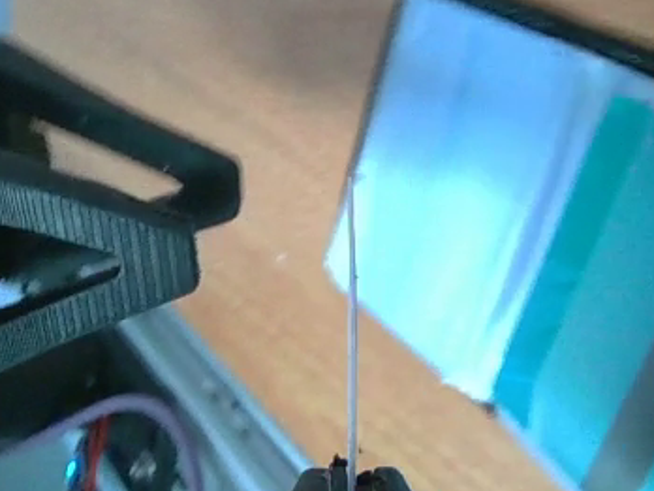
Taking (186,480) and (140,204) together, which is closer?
(140,204)

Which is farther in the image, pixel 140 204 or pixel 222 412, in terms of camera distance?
pixel 222 412

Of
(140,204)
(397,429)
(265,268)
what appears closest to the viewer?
(140,204)

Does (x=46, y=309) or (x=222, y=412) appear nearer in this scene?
(x=46, y=309)

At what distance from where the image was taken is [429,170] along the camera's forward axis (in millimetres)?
202

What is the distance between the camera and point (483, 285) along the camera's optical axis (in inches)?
7.53

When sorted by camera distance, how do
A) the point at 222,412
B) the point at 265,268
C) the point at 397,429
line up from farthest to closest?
the point at 222,412, the point at 265,268, the point at 397,429

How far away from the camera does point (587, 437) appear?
0.547 feet

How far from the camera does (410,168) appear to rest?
208 millimetres

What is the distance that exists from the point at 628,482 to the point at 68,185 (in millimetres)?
132

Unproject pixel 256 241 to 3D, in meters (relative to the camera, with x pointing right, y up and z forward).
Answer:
(-0.028, 0.002, 0.298)

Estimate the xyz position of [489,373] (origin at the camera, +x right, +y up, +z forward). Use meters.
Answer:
(0.043, -0.033, 0.193)

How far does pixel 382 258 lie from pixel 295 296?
65 mm

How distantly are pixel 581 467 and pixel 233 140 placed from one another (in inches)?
7.59

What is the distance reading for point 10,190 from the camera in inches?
5.42

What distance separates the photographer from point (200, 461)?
0.34m

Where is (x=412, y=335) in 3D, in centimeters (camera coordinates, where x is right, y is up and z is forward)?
(2.5, -2.6, 21.4)

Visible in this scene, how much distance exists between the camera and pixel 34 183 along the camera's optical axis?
0.14 m

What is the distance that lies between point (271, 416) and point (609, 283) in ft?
0.58

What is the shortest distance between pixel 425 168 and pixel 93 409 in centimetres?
26.6

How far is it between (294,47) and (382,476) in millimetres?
205

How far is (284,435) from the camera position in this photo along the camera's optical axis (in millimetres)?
303

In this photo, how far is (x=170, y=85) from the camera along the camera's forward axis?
0.35m
